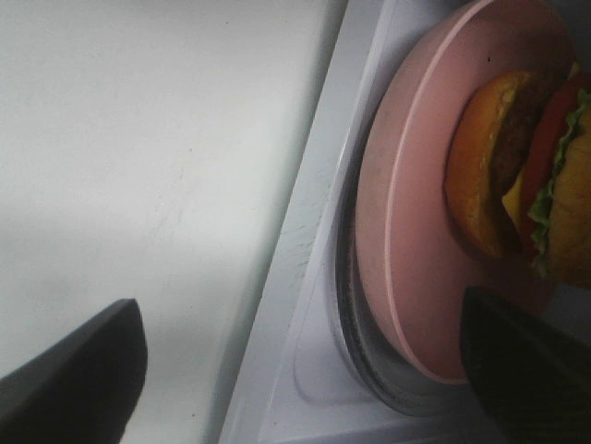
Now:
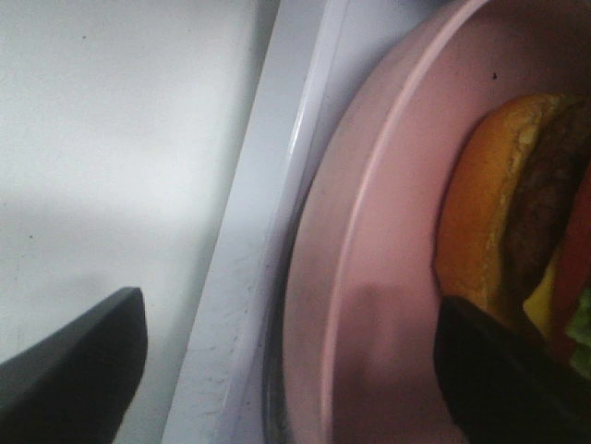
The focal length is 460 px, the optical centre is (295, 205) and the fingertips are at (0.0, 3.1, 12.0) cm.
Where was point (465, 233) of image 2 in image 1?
[466, 159]
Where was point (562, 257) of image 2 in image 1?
[527, 168]
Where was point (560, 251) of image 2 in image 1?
[526, 165]
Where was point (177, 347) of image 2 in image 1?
[274, 225]
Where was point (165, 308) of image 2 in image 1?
[264, 197]
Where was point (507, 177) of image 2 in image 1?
[494, 121]
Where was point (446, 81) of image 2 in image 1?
[456, 63]
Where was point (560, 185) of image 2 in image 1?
[527, 125]
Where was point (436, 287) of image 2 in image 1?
[445, 201]
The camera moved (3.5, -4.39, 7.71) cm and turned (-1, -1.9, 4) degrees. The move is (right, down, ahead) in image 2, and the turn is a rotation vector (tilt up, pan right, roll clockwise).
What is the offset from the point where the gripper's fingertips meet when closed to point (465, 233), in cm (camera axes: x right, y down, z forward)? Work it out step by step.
In image 1: (466, 159)
Lens distortion: small
Corrected for the turn = (466, 159) rotated by (1, 1.9, -4) degrees = (480, 138)
Disparity in y = 138 - 233 = -95 px
Pixels from centre = 138 - 205 = -67 px
Depth = (focal length * move down - pixels from centre * move ahead) / disparity = (460 * (-4.39) - (-67) * 7.71) / (-95) = (-2019.4 - (-516.57)) / (-95) = -1502.83 / (-95) = 15.8 cm
Right of the camera = (x - centre x) * depth / focal length = (465 - 295) * 15.8 / 460 = 5.8 cm
Down from the camera = (y - centre y) * depth / focal length = (233 - 205) * 15.8 / 460 = 1.0 cm
Offset = (right, down, depth) - fingertips = (5.8, 1.0, 15.8) - (0.0, 3.1, 12.0) = (5.8, -2.1, 3.8) cm
Would the fingertips close on that exact spot? no
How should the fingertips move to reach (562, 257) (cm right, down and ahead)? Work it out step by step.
In image 1: (527, 168)
Lens distortion: small
Corrected for the turn = (527, 168) rotated by (1, 1.9, -4) degrees = (543, 142)
Disparity in y = 142 - 257 = -115 px
Pixels from centre = 142 - 205 = -63 px
Depth = (focal length * move down - pixels from centre * move ahead) / disparity = (460 * (-4.39) - (-63) * 7.71) / (-115) = (-2019.4 - (-485.73)) / (-115) = -1533.67 / (-115) = 13.3 cm
Right of the camera = (x - centre x) * depth / focal length = (562 - 295) * 13.3 / 460 = 7.7 cm
Down from the camera = (y - centre y) * depth / focal length = (257 - 205) * 13.3 / 460 = 1.5 cm
Offset = (right, down, depth) - fingertips = (7.7, 1.5, 13.3) - (0.0, 3.1, 12.0) = (7.7, -1.6, 1.3) cm
Would the fingertips close on that exact spot? no
